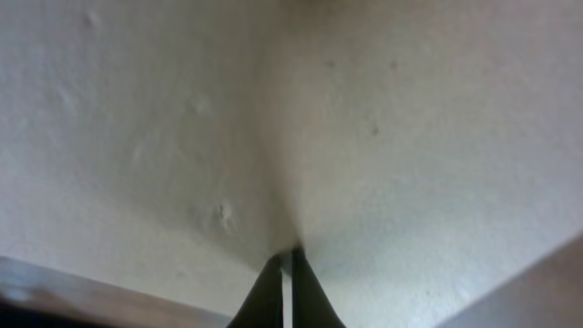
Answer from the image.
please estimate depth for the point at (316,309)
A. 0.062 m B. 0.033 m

A. 0.062 m

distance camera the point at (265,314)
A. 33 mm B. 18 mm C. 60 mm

C. 60 mm

